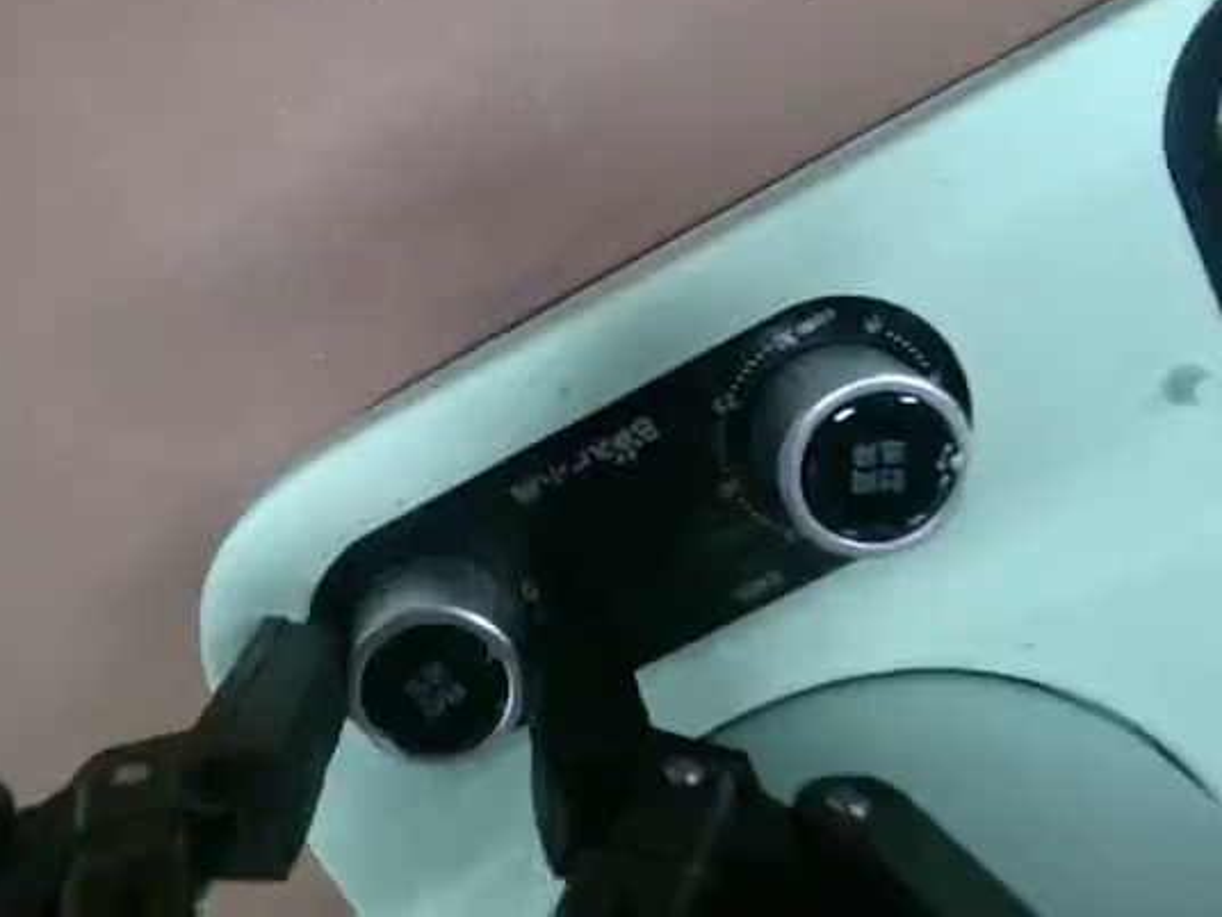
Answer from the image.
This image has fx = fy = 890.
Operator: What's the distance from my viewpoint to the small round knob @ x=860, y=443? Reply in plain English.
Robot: The z-distance from the camera to the small round knob @ x=860, y=443 is 14.1 centimeters.
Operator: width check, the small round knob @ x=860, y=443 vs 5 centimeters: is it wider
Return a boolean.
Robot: false
